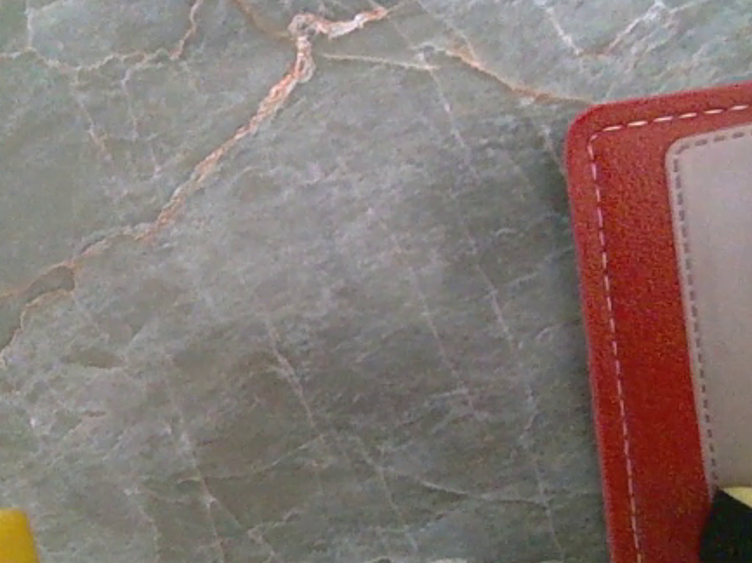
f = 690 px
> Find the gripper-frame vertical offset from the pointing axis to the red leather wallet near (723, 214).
3.9 centimetres up.
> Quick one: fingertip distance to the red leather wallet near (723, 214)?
Roughly 6.4 centimetres.
